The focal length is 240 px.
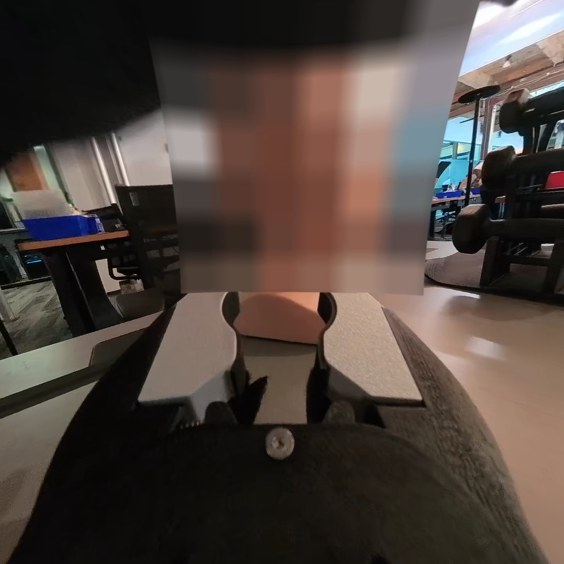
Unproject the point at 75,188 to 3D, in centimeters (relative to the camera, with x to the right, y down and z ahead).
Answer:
(-255.9, -116.2, 293.0)

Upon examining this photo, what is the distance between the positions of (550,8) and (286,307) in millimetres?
4826

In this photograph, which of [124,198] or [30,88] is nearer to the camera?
[30,88]

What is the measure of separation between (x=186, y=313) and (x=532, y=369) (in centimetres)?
29.5

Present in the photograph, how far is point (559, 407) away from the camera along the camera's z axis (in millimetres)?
175

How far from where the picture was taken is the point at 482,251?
1.873ft

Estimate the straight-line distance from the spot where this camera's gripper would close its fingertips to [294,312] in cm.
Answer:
13.3

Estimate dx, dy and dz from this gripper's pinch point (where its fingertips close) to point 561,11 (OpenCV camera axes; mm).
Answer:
(3027, -2917, 2414)

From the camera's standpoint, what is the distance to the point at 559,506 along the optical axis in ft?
0.40

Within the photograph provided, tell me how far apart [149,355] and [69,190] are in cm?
398.4

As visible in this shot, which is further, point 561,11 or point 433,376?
point 561,11

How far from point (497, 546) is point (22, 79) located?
146 millimetres

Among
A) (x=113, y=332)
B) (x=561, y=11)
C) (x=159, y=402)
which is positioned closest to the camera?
(x=159, y=402)

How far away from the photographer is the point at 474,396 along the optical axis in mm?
193

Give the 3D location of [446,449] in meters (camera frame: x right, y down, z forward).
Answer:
(0.037, 0.037, 0.053)

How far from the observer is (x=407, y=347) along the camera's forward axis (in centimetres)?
7.7

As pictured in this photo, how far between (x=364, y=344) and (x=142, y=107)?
0.11 metres

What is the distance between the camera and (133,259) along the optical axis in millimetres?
2190

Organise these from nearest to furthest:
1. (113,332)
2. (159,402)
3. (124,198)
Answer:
1. (159,402)
2. (113,332)
3. (124,198)

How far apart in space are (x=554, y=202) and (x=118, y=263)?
2.70 meters

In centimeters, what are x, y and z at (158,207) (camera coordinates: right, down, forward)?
(-42.4, -25.4, 81.1)

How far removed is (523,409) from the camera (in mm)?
177

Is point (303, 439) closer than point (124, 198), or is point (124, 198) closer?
point (303, 439)

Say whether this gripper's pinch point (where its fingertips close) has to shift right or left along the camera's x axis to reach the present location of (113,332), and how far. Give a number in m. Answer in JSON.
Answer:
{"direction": "left", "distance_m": 0.290}

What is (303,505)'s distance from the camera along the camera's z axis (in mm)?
42

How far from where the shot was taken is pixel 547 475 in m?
0.14

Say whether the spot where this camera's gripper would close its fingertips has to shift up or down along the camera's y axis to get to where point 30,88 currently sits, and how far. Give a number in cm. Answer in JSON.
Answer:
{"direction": "up", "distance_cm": 3.9}
